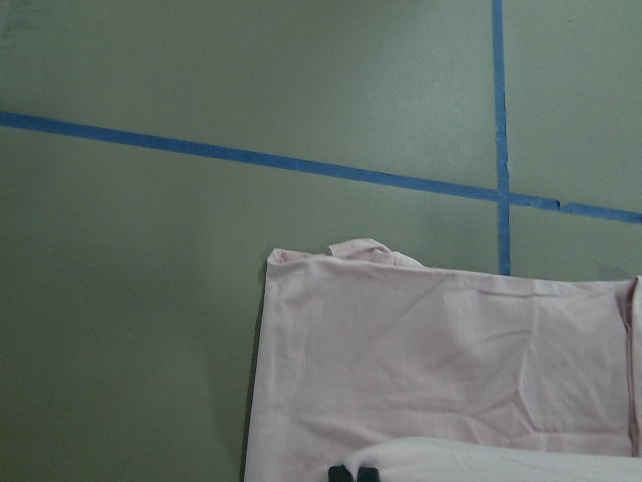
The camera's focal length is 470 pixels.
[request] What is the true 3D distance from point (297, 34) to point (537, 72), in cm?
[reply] 21.2
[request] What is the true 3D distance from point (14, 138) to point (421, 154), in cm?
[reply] 29.7
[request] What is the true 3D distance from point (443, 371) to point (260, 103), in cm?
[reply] 24.0
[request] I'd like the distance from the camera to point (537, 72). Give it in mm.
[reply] 409
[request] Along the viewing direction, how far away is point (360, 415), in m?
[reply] 0.311
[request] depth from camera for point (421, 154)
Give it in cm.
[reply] 36.9
